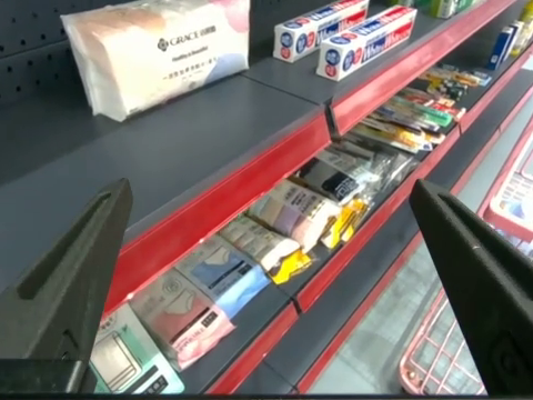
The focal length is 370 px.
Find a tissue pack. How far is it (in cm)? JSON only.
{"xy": [153, 46], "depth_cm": 38.7}
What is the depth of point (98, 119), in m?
0.435
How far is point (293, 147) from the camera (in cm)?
40.0
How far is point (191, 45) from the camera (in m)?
0.417
